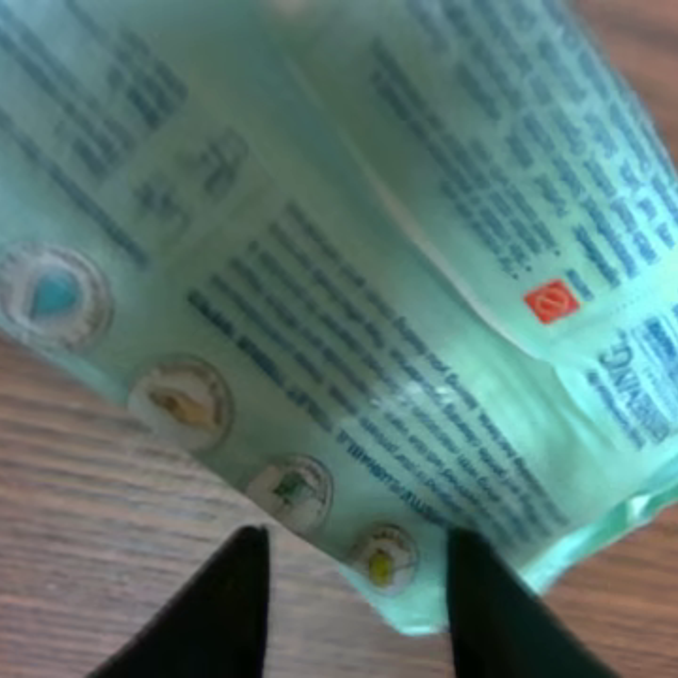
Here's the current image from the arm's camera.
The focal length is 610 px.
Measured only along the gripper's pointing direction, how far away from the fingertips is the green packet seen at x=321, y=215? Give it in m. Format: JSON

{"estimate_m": 0.006}

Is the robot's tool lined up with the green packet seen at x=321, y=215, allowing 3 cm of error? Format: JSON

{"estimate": false}

